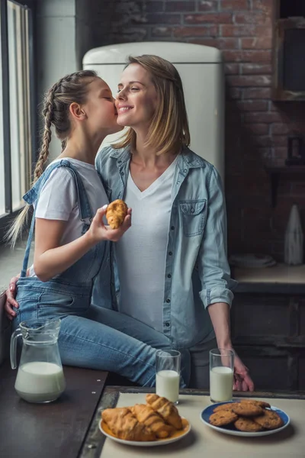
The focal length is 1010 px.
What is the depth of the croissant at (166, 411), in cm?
225.0
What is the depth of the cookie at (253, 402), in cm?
231.3
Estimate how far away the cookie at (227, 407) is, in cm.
232.1
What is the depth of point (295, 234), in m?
4.517
